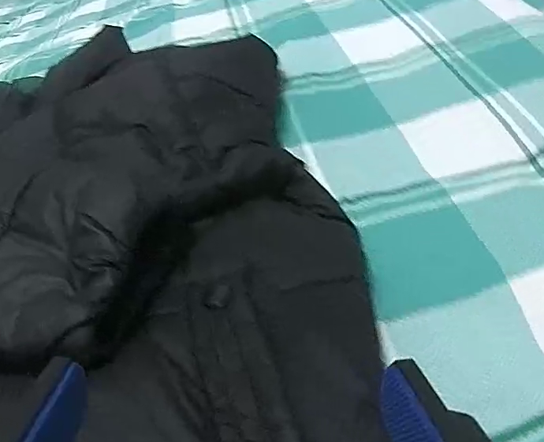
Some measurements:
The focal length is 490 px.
Depth to the green-and-white checked bedspread at pixel (516, 176), please.
302 mm
how far away is the black quilted puffer jacket at pixel (99, 284) from the green-and-white checked bedspread at pixel (516, 176)
271 mm
Could you figure out which of the surface at (37, 255) and the surface at (24, 346) is farther away?
the surface at (37, 255)
What's the 3D distance the surface at (24, 346) to the surface at (177, 135)?
174 mm
What's the straight distance from the surface at (437, 80) over to the surface at (42, 45)?
653 mm
What's the distance from my viewpoint to the black quilted puffer jacket at pixel (99, 284)?
207 mm
Which is nearer to us in this shot, the surface at (177, 135) or the surface at (437, 80)?
the surface at (177, 135)
